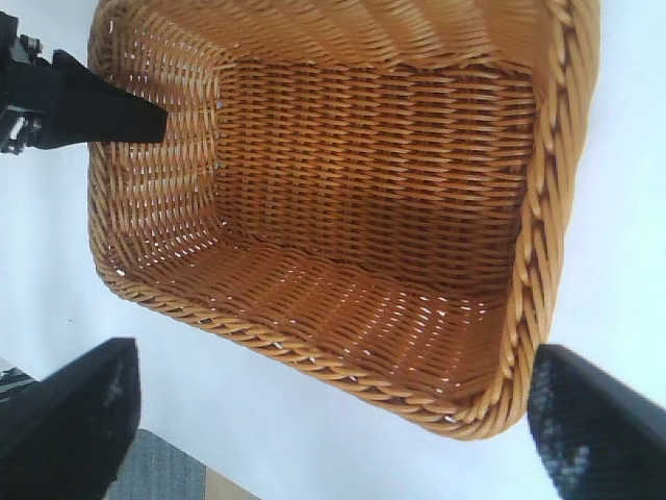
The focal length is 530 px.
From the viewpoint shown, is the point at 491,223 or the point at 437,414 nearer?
the point at 437,414

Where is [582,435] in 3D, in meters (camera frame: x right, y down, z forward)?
(0.046, 0.037, 0.100)

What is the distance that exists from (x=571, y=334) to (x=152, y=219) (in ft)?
0.879

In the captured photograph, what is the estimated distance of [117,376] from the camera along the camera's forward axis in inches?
4.24

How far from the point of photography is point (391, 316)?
28.5 centimetres

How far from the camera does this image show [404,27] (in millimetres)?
254

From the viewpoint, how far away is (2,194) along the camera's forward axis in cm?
55.4

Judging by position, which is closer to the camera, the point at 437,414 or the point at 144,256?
the point at 437,414

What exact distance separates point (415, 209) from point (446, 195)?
0.068 ft

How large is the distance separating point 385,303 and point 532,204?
125 mm

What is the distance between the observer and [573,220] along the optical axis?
0.264 m

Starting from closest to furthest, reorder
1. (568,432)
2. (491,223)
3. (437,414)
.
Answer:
1. (568,432)
2. (437,414)
3. (491,223)

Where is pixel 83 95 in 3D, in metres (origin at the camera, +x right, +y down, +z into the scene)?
(-0.128, -0.073, 0.273)

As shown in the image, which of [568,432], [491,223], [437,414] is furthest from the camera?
[491,223]

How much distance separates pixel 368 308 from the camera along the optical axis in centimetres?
29.1

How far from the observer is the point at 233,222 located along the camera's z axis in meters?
0.378

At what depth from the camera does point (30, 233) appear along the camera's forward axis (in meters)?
0.536

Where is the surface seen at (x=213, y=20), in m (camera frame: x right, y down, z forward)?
(-0.070, -0.124, 0.306)

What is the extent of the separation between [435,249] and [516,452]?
0.388 ft

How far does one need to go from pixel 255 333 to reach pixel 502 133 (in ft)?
0.535

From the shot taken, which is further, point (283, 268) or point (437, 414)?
point (283, 268)

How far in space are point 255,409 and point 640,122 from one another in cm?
30.6

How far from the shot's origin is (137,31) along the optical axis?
1.063 feet
